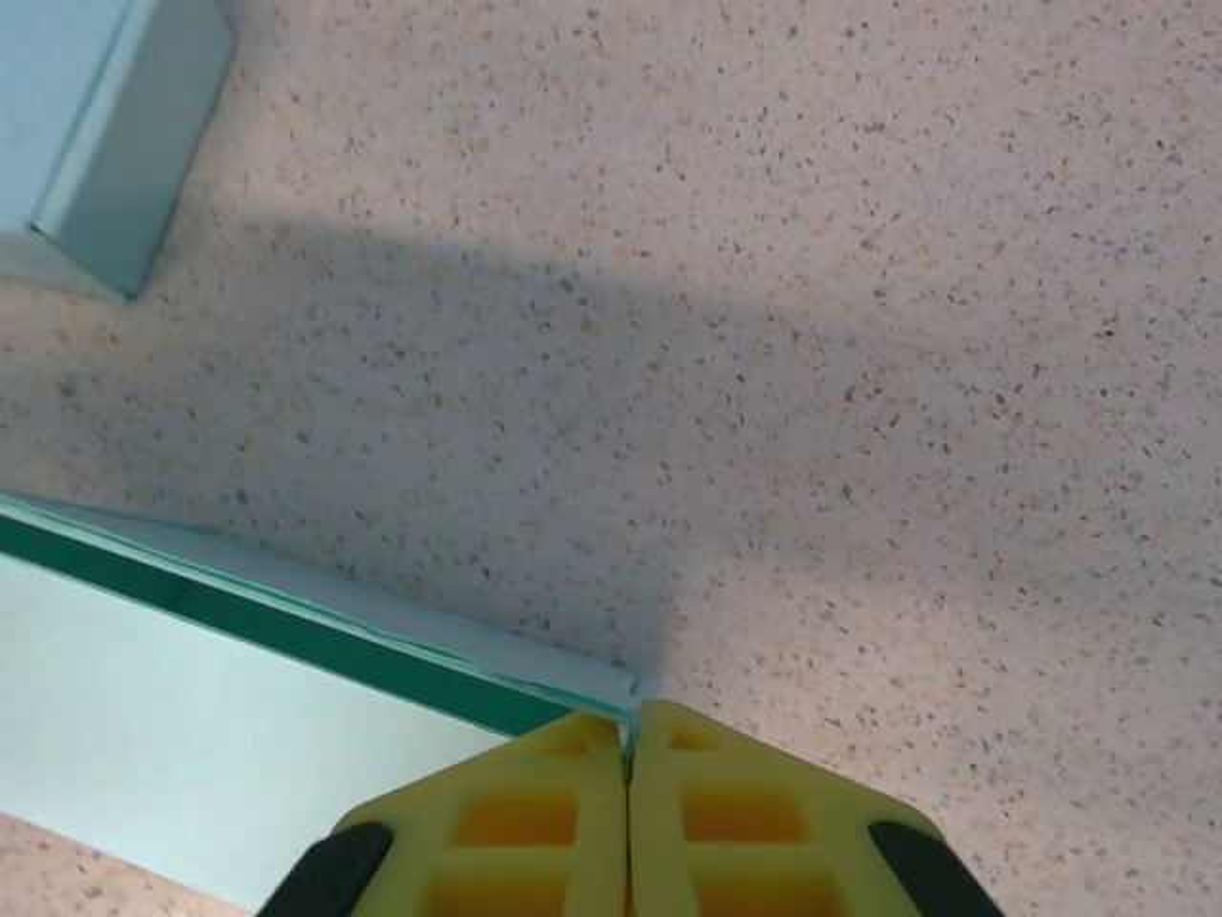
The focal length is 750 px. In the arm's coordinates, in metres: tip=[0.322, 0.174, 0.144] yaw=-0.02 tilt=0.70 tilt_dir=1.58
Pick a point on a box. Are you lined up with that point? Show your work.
Box: at (107, 81)
Spot straight below the gripper: (633, 691)
Offset right in the image ≈ -0.153 m
Offset up in the image ≈ 0.175 m
Image right, in the arm's axes = (cos(yaw), sin(yaw)) = (cos(-0.02), sin(-0.02)) = (1.000, -0.020)
Image up, in the arm's axes = (-sin(yaw), cos(yaw)) = (0.020, 1.000)
Move = offset right * image right + offset up * image up = -0.153 * (1.000, -0.020) + 0.175 * (0.020, 1.000) = (-0.149, 0.178) m
New position = tip + move = (0.322, 0.174) + (-0.149, 0.178) = (0.173, 0.352) m
Length of the move = sqrt((-0.149)^2 + 0.178^2) = 0.232 m
Lined up (within 0.02 m)? 0.232 >= 0.02, so no
